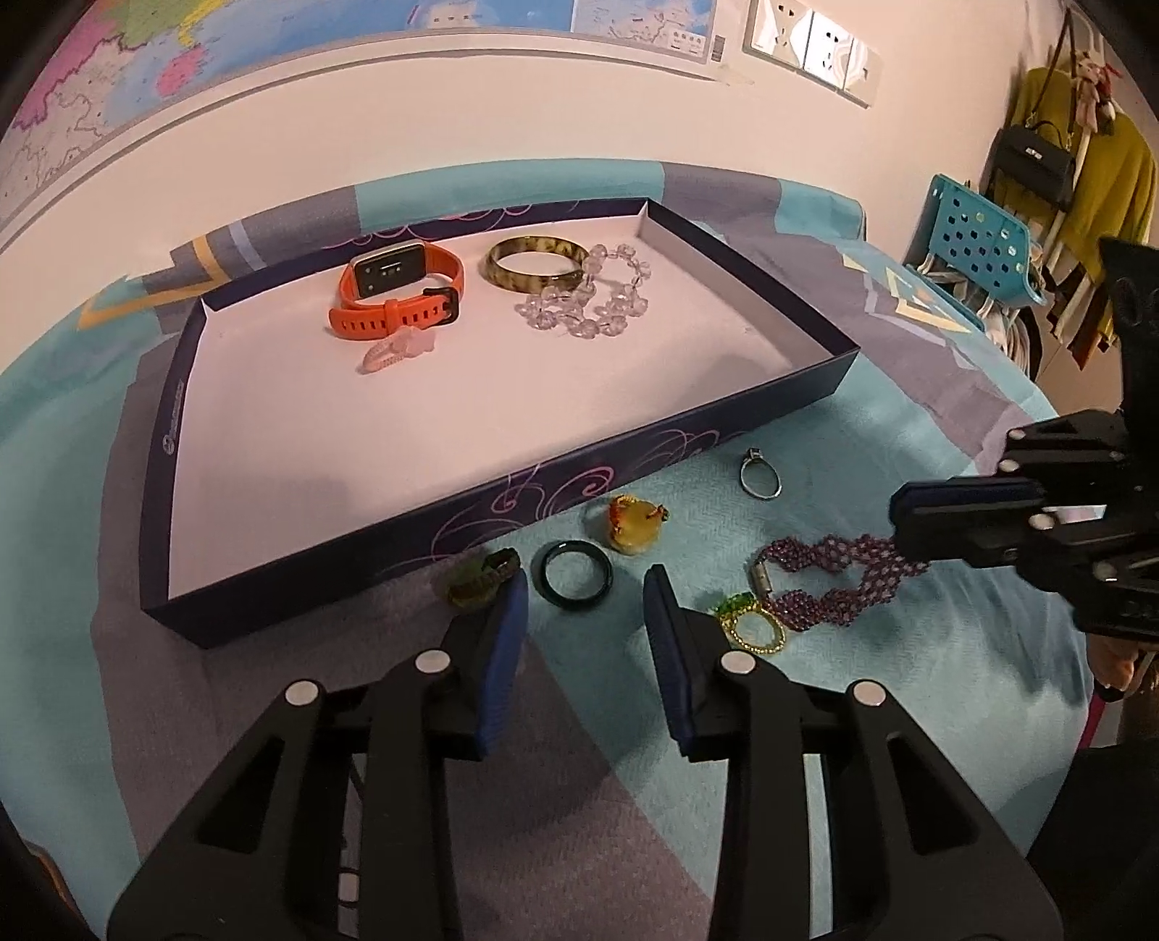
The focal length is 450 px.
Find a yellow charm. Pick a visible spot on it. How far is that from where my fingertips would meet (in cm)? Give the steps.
Where the fingertips would meet: pixel (582, 582), depth: about 13.1 cm
Yellow charm: pixel (634, 520), depth: about 13.6 cm
Ahead = object depth - fingertip depth = 13.6 - 13.1 = 0.5 cm
Right of the fingertips: about 1.6 cm
Down from the fingertips: about -1.8 cm
Straight-line distance = sqrt(ahead^2 + right^2 + down^2) = sqrt(0.5^2 + 1.6^2 + (-1.8)^2) = 2.5 cm
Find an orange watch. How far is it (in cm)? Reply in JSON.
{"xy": [384, 269], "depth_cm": 20.3}
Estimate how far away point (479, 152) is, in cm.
26.4
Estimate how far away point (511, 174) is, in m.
0.274
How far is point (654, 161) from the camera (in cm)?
32.6
